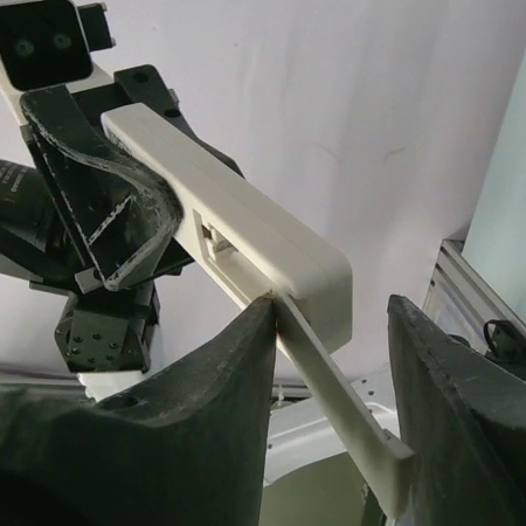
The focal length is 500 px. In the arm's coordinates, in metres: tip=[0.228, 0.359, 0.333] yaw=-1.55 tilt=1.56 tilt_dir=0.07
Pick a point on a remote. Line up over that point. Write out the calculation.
Remote: at (233, 216)
Where the gripper would land: (342, 306)
Offset right in the picture ≈ 0.001 m
Offset up in the picture ≈ 0.026 m
Picture right, in the arm's axes = (cos(yaw), sin(yaw)) = (cos(-1.55), sin(-1.55)) = (0.021, -1.000)
Picture up, in the arm's axes = (-sin(yaw), cos(yaw)) = (1.000, 0.021)
Move = offset right · picture right + offset up · picture up = 0.001 · (0.021, -1.000) + 0.026 · (1.000, 0.021) = (0.026, 0.000) m
Target = tip + move = (0.228, 0.359) + (0.026, 0.000) = (0.254, 0.359) m
Length of the move = √(0.026² + 0.000²) = 0.026 m
Lined up before the move (within 0.02 m)? 0.026 ≥ 0.02, so no
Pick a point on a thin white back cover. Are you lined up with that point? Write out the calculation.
Thin white back cover: at (340, 407)
Where the gripper would land: (342, 306)
Offset right in the picture ≈ 0.015 m
Offset up in the picture ≈ -0.035 m
Picture right, in the arm's axes = (cos(yaw), sin(yaw)) = (cos(-1.55), sin(-1.55)) = (0.021, -1.000)
Picture up, in the arm's axes = (-sin(yaw), cos(yaw)) = (1.000, 0.021)
Move = offset right · picture right + offset up · picture up = 0.015 · (0.021, -1.000) + (-0.035) · (1.000, 0.021) = (-0.035, -0.016) m
Target = tip + move = (0.228, 0.359) + (-0.035, -0.016) = (0.193, 0.343) m
Length of the move = √((-0.035)² + (-0.016)²) = 0.038 m
Lined up (within 0.02 m)? 0.038 ≥ 0.02, so no
